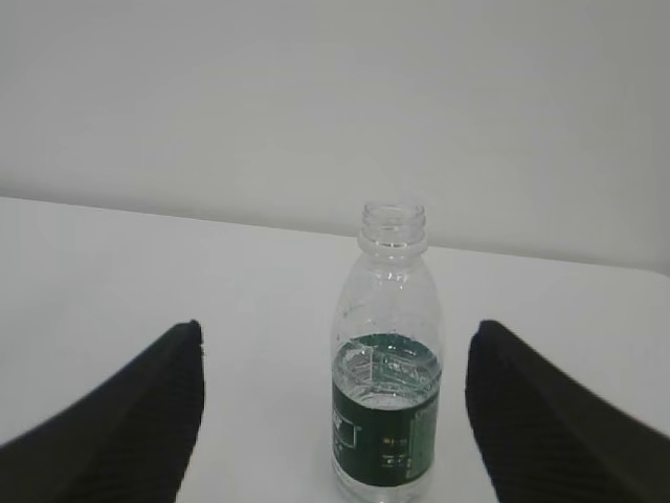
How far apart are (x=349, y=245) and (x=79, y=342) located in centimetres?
27.2

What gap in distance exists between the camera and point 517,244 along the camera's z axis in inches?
21.77

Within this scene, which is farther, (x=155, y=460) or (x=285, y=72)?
(x=285, y=72)

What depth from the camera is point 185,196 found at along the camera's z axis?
2.001 feet

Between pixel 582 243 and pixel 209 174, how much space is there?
1.350ft

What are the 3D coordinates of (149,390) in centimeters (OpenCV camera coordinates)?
(-3.2, 2.7, 8.7)

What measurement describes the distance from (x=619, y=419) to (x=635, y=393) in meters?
0.353

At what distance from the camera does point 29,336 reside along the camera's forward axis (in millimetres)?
415

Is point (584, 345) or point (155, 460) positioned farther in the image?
point (584, 345)

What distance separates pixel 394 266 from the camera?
0.771 feet

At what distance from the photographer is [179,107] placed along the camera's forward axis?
21.95 inches

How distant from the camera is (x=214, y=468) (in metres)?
0.310

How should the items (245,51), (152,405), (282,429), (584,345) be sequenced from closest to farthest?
(152,405) < (282,429) < (584,345) < (245,51)

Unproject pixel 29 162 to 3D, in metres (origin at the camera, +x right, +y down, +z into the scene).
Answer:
(-0.376, -0.085, 0.634)

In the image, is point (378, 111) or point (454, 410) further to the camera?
point (378, 111)

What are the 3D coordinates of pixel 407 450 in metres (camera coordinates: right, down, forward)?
(0.035, 0.109, 0.259)

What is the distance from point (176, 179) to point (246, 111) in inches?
5.01

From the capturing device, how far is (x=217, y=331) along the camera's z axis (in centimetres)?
42.5

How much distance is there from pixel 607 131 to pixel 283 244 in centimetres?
33.6

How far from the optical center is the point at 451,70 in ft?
1.585

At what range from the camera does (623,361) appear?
1.323ft

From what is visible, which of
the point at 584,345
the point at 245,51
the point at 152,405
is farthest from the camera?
the point at 245,51

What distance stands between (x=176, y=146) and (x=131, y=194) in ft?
0.314
